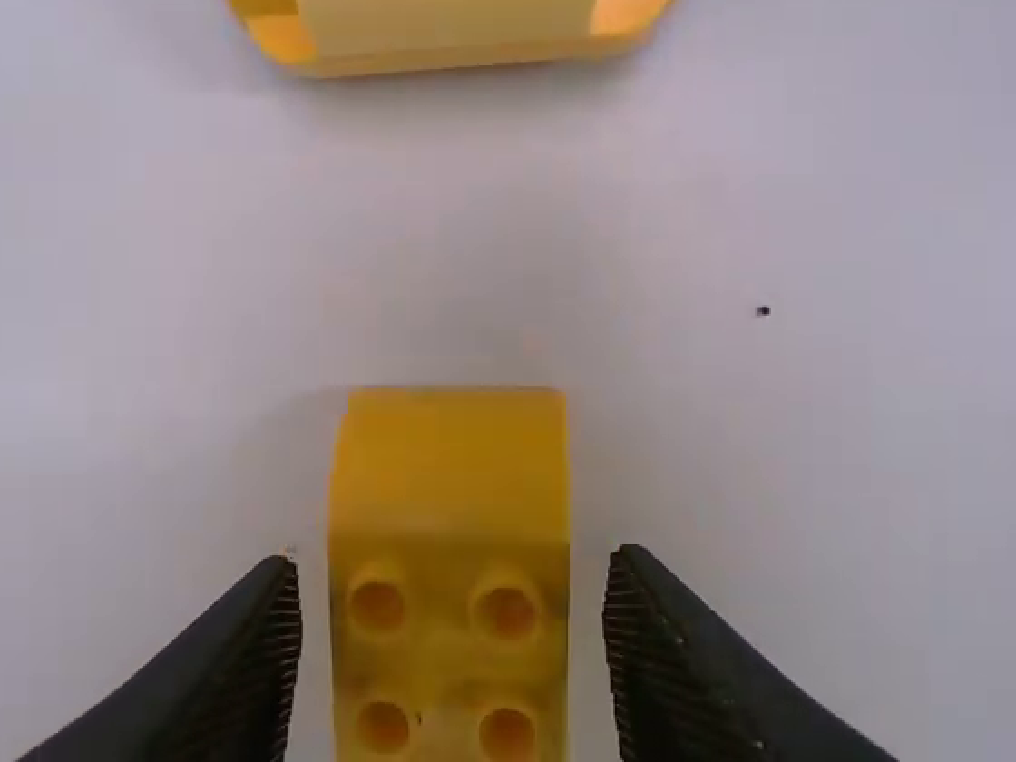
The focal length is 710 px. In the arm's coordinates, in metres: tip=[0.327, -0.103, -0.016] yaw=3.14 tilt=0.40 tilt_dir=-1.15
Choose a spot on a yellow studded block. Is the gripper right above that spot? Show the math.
Yellow studded block: pixel (450, 490)
Where the gripper would land: (454, 590)
Error right in the image ≈ 0.000 m
Error up in the image ≈ 0.015 m
Image right, in the arm's axes = (cos(yaw), sin(yaw)) = (cos(3.14), sin(3.14)) = (-1.000, 0.002)
Image up, in the arm's axes = (-sin(yaw), cos(yaw)) = (-0.002, -1.000)
Move = error right × image right + error up × image up = 0.000 × (-1.000, 0.002) + 0.015 × (-0.002, -1.000) = (0.000, -0.015) m
Target = tip + move = (0.327, -0.103) + (0.000, -0.015) = (0.327, -0.118) m
Length of the move = √(0.000² + (-0.015)²) = 0.015 m
Lined up (within 0.02 m)? 0.015 < 0.02, so yes
